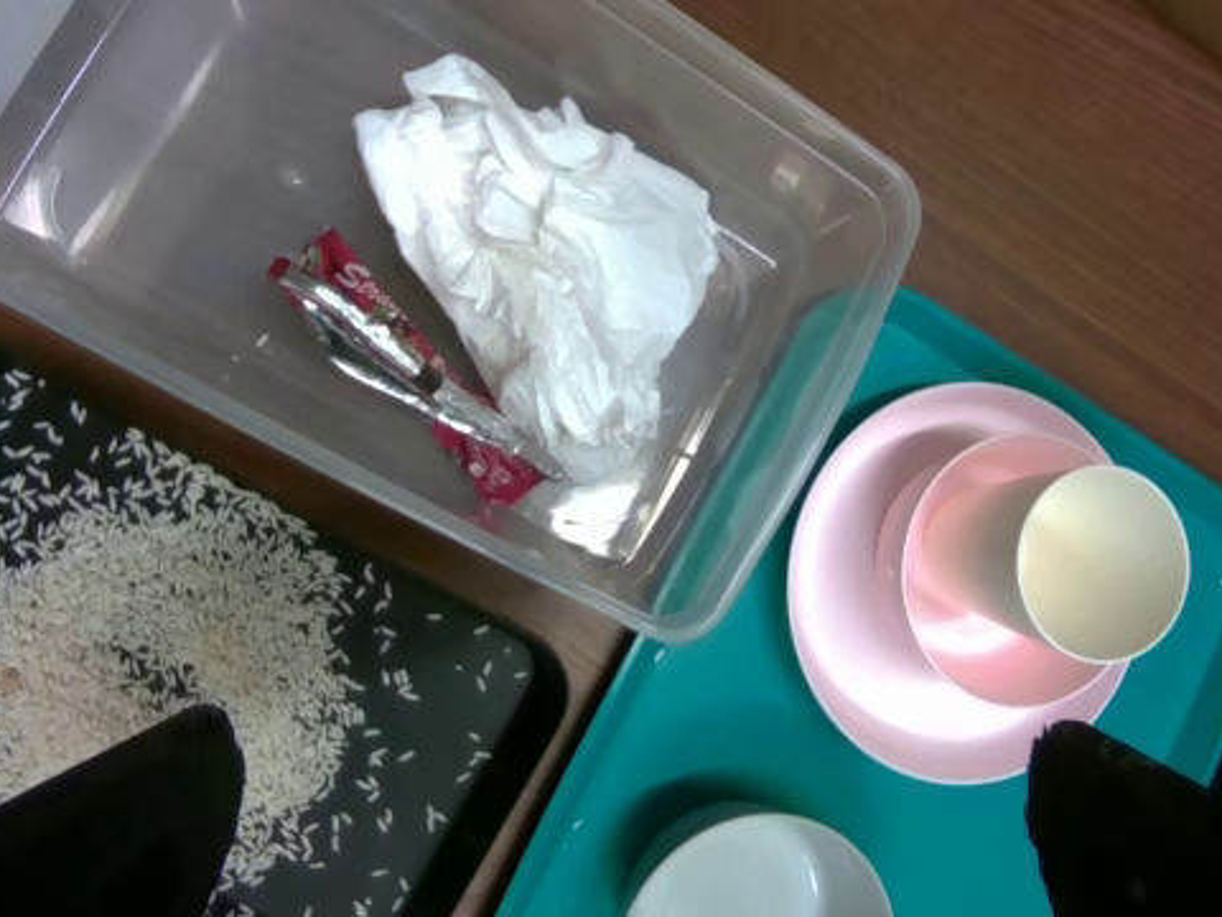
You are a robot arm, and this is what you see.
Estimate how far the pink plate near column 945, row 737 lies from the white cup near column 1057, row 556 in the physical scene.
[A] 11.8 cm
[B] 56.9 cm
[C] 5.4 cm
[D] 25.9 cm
A
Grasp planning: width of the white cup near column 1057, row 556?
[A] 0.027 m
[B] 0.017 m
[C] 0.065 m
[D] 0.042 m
C
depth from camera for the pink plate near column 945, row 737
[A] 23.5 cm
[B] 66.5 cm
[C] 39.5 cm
C
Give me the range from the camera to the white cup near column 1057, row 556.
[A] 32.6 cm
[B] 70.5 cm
A
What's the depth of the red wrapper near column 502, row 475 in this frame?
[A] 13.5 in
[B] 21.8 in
A
